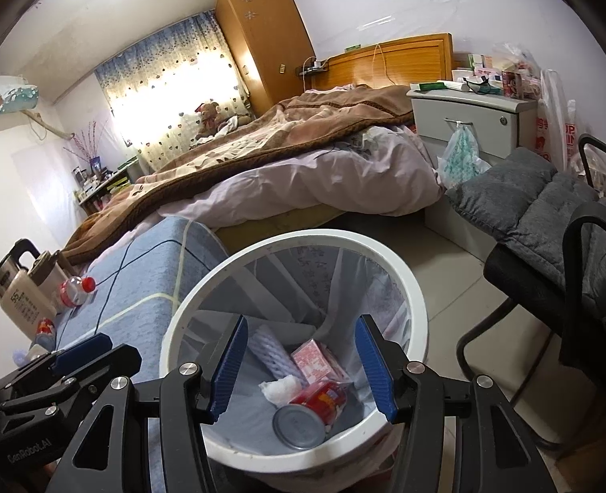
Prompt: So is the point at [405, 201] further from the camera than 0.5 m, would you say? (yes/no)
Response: Yes

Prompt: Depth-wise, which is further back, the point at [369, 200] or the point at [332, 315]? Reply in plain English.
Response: The point at [369, 200] is further.

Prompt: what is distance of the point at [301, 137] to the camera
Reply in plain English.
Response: Somewhere near 0.831 m.

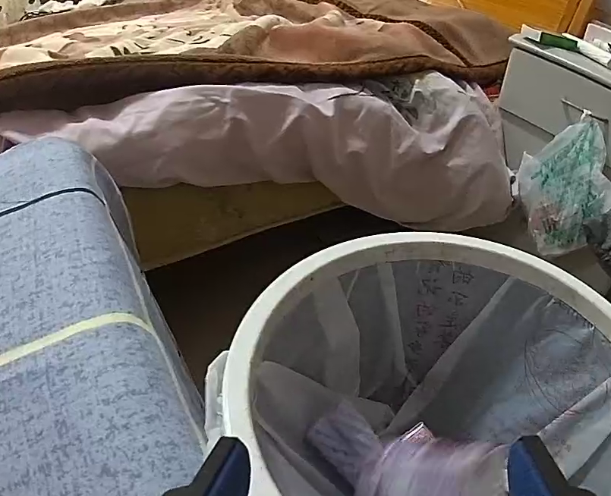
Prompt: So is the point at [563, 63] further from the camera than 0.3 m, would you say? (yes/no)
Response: Yes

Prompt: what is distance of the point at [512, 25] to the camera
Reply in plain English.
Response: Somewhere near 1.115 m.

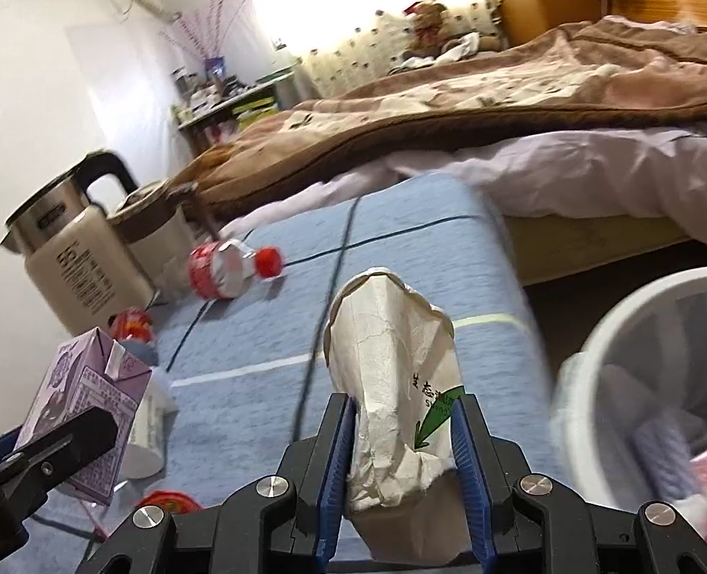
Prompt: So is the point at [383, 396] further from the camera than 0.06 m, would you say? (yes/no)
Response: Yes

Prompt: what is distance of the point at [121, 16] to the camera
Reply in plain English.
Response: Somewhere near 1.814 m.

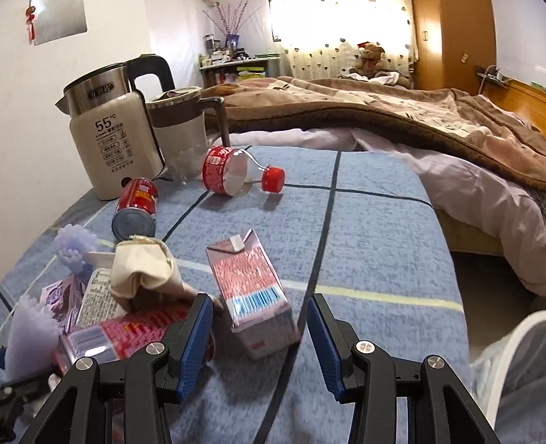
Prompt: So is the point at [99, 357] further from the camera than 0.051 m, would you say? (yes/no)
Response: Yes

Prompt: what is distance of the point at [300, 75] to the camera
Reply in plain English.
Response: Somewhere near 2.231 m.

